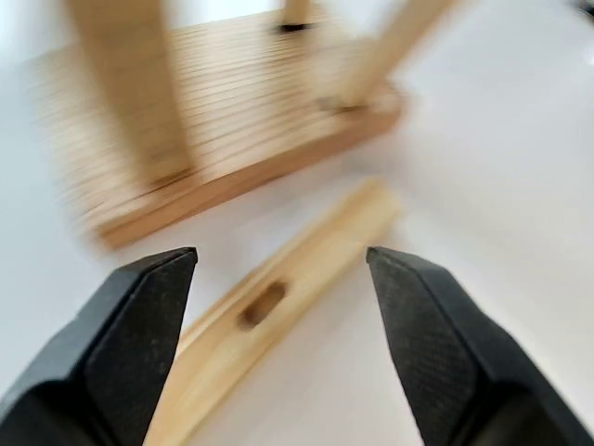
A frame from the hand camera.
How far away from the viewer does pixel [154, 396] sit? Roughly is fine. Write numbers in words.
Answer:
seven centimetres
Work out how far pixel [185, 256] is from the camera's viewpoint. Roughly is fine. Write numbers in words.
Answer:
nine centimetres
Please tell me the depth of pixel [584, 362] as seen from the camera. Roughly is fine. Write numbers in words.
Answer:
nineteen centimetres
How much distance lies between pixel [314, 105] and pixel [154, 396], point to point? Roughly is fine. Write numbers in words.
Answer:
twenty centimetres
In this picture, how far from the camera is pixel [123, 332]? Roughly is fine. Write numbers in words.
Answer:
six centimetres
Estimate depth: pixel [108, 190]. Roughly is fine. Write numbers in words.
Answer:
fifteen centimetres
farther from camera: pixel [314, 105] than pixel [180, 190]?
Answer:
yes
